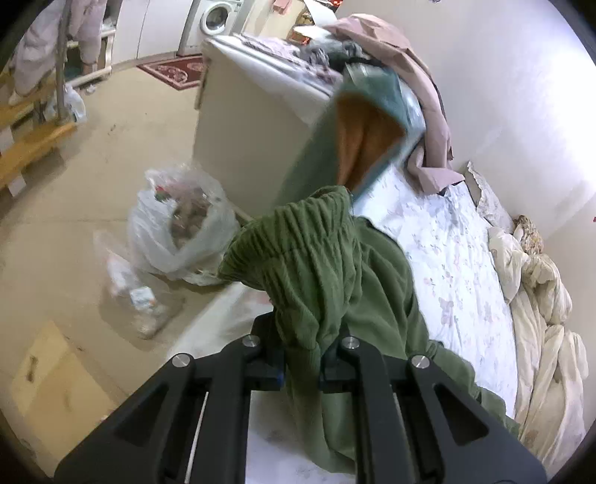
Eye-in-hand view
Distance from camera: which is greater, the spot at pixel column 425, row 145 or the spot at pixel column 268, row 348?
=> Of the spot at pixel column 425, row 145 and the spot at pixel column 268, row 348, the more remote from the camera is the spot at pixel column 425, row 145.
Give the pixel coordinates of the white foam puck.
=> There isn't a white foam puck in this view.
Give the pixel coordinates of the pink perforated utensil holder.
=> I don't see any pink perforated utensil holder in this image.
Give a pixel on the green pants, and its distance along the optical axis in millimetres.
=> column 335, row 283, 85 mm
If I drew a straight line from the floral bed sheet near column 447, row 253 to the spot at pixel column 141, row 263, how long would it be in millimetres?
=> The distance separating the floral bed sheet near column 447, row 253 and the spot at pixel column 141, row 263 is roughly 785 mm.
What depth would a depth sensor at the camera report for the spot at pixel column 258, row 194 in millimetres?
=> In this image, the depth of the spot at pixel column 258, row 194 is roughly 564 mm.
